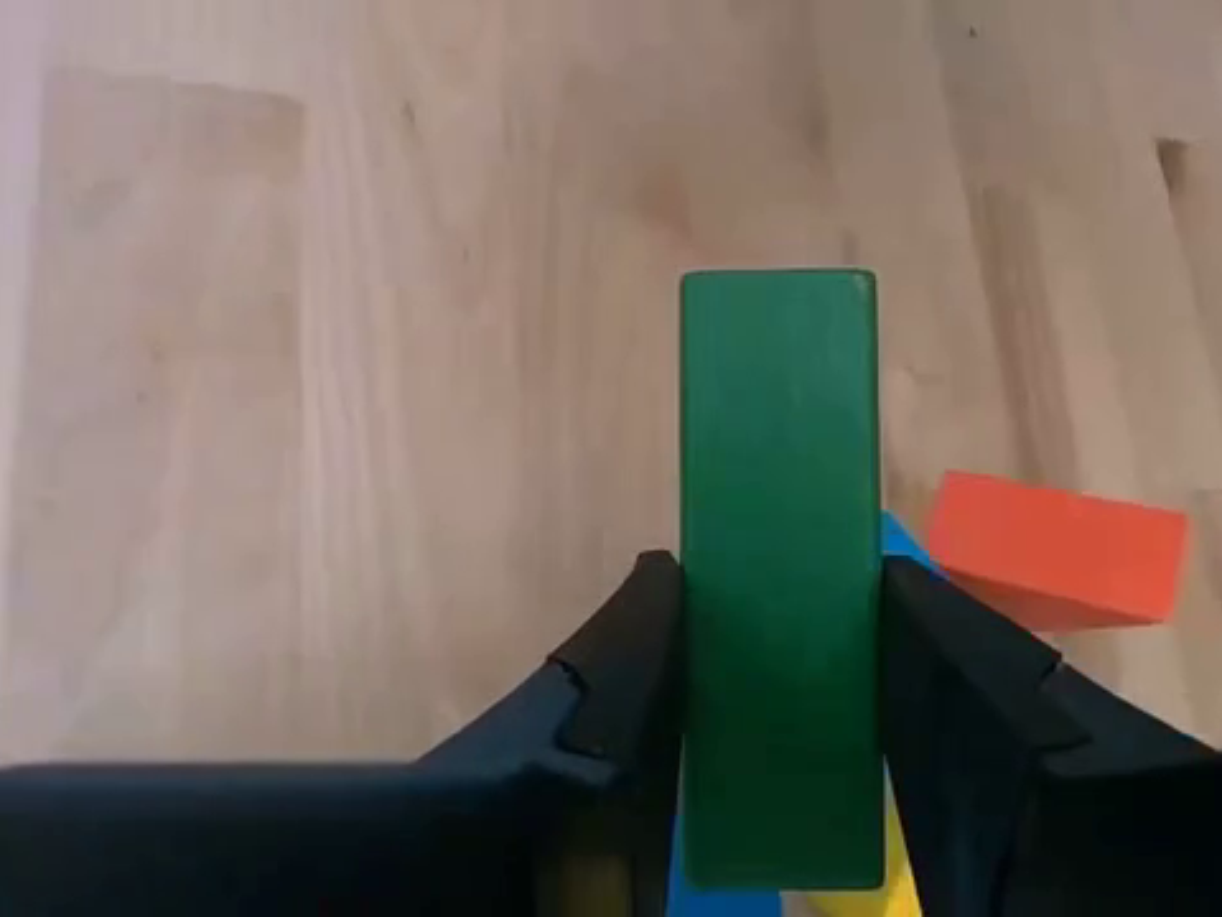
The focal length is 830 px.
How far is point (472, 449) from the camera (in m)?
0.18
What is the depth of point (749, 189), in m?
0.22
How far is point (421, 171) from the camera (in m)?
0.19
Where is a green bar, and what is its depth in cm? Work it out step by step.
Position in the image: (777, 327)
Edge pixels: (686, 580), (877, 579)
Span in pixels = √((877 - 686)² + (580 - 579)²) = 191 px
Actual span ≈ 2.2 cm
Depth = focal length × actual span / span in pixels = 830 × 2.2 / 191 = 9.6 cm
